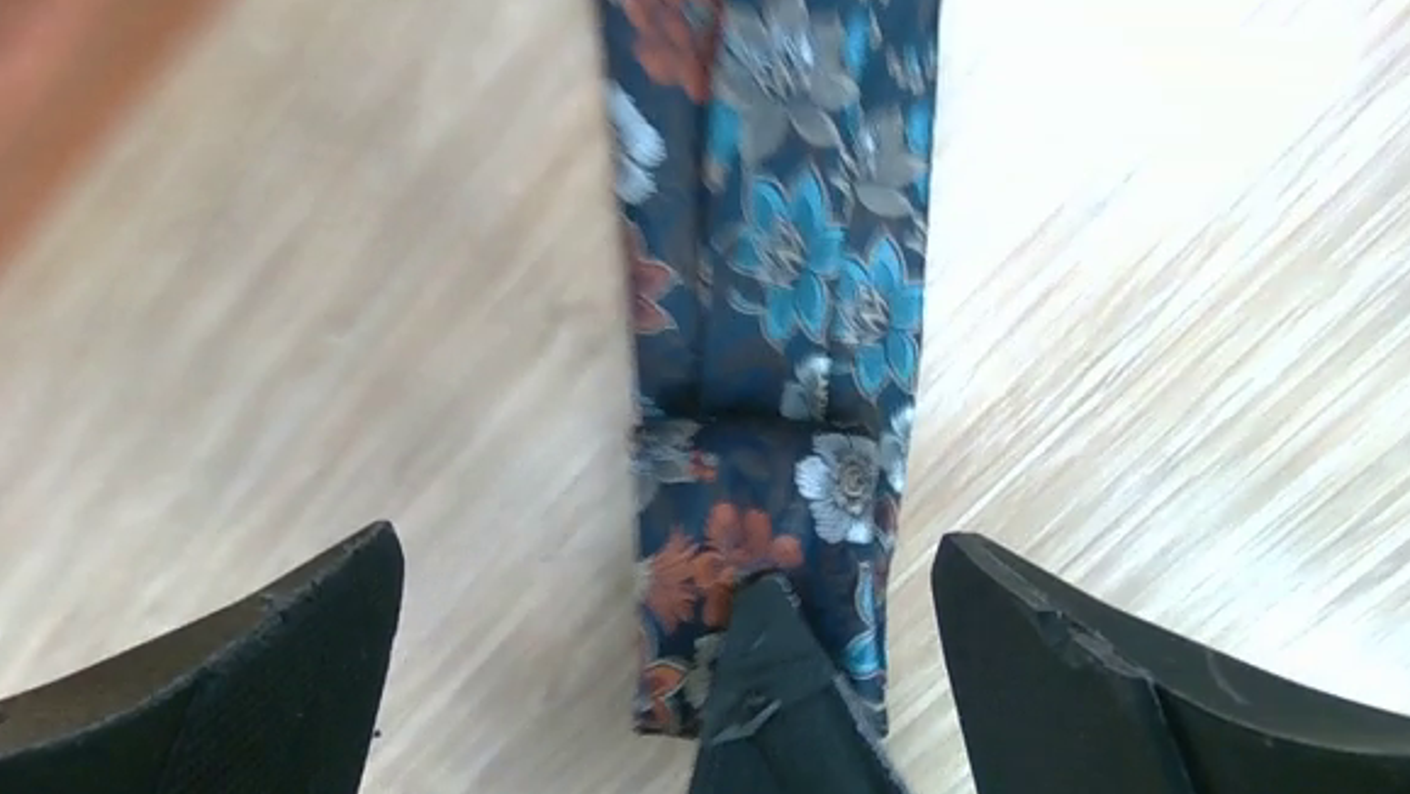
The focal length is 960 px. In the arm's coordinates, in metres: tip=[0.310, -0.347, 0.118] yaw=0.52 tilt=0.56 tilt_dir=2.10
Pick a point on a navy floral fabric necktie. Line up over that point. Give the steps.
Navy floral fabric necktie: pixel (773, 20)
Going straight down, the gripper lands at: (681, 369)
Error right in the picture ~ 0.021 m
Error up in the picture ~ 0.083 m
Picture right, in the arm's axes = (cos(yaw), sin(yaw)) = (cos(0.52), sin(0.52)) = (0.868, 0.497)
Picture up, in the arm's axes = (-sin(yaw), cos(yaw)) = (-0.497, 0.868)
Move = error right * picture right + error up * picture up = 0.021 * (0.868, 0.497) + 0.083 * (-0.497, 0.868) = (-0.023, 0.082) m
Goal = tip + move = (0.310, -0.347) + (-0.023, 0.082) = (0.287, -0.265) m
Distance to move = sqrt((-0.023)**2 + 0.082**2) = 0.085 m
Lined up to begin with (within 0.02 m)? 0.085 >= 0.02, so no
